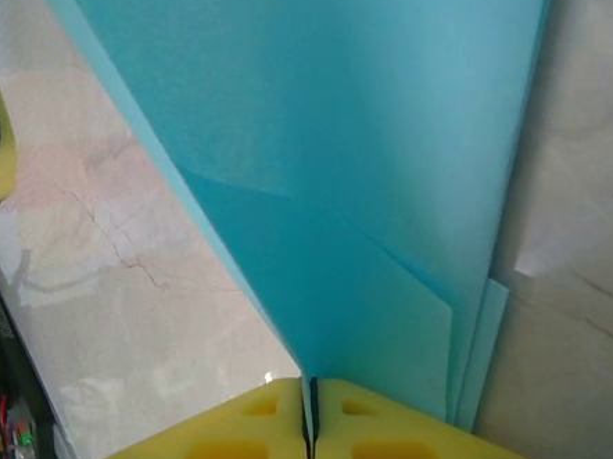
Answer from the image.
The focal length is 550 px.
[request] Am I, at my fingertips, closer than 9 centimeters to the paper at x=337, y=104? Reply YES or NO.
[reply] YES
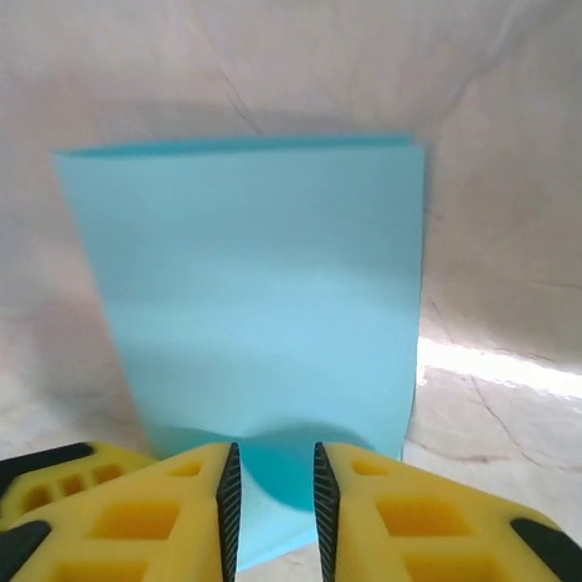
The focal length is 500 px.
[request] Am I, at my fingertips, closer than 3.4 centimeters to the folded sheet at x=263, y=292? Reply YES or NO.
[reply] NO
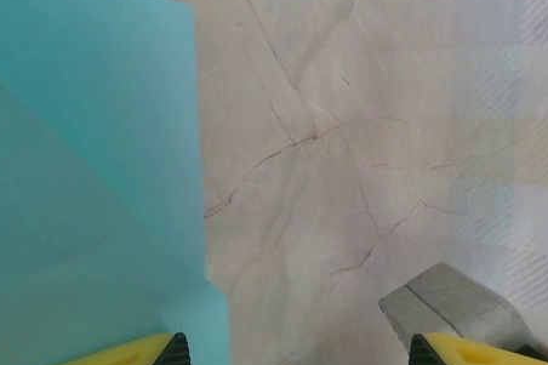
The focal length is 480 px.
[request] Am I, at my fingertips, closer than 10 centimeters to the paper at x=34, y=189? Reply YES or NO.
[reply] YES
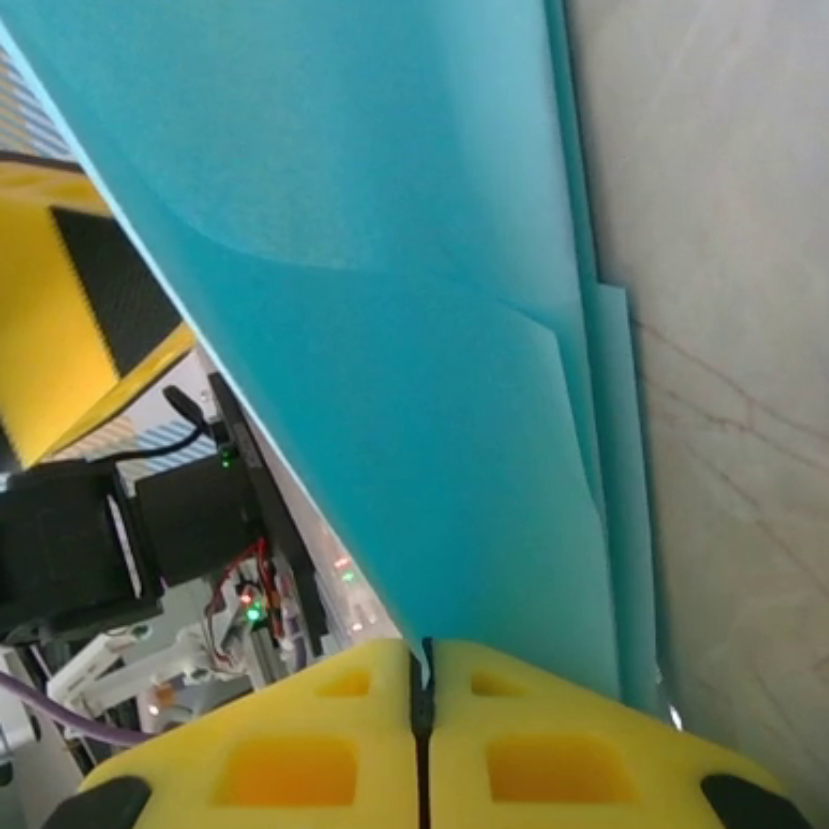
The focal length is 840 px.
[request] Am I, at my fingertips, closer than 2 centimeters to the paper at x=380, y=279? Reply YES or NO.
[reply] NO
